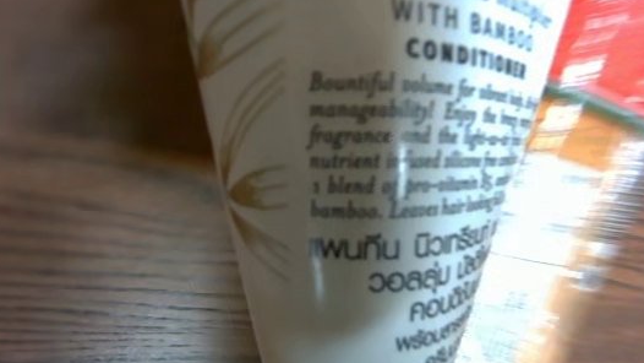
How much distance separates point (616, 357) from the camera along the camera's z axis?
0.700 ft

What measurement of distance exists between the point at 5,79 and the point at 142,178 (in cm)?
4.1

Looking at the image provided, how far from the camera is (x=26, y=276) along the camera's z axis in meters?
0.123

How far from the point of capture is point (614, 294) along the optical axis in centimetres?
19.9

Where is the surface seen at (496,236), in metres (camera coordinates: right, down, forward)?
(0.054, 0.017, 0.119)

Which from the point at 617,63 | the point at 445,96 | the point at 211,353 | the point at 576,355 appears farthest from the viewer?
the point at 576,355

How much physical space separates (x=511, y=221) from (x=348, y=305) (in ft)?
0.268

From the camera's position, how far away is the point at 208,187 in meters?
0.131

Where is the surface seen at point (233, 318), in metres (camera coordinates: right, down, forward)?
(-0.032, 0.050, 0.144)

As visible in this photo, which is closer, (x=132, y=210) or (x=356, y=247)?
(x=356, y=247)

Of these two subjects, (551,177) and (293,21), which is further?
(551,177)

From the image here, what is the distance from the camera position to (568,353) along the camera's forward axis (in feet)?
0.658

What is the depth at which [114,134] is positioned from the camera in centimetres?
12.0

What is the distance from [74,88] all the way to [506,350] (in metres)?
0.160

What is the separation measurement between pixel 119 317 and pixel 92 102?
69 millimetres

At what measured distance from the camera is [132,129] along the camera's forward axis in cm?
12.1

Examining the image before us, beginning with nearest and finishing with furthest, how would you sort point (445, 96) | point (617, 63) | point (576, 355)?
point (445, 96) → point (617, 63) → point (576, 355)

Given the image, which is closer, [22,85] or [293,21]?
[293,21]

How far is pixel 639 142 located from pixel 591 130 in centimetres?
2.4

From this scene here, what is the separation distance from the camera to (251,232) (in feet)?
0.212

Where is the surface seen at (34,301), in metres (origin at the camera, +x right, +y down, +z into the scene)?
(-0.088, 0.037, 0.126)

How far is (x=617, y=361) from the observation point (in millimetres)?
214
